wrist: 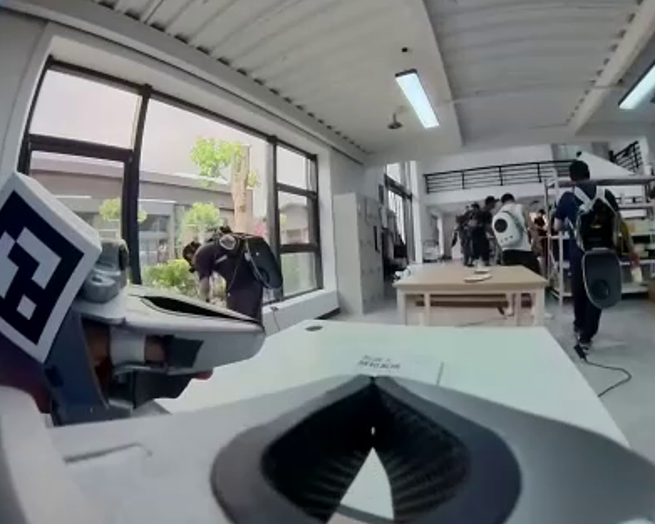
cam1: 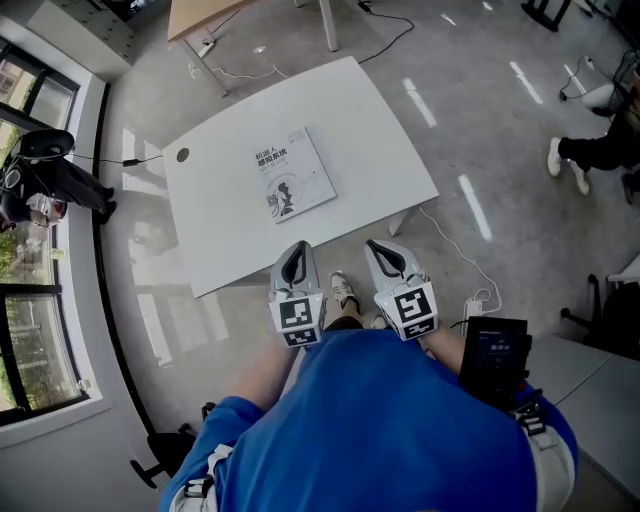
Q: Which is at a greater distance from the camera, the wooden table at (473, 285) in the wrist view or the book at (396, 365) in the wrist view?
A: The wooden table
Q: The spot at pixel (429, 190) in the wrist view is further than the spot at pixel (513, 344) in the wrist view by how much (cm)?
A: About 469 centimetres
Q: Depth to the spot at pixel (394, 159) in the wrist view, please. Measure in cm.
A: About 451 centimetres
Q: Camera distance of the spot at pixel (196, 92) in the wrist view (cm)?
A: About 214 centimetres
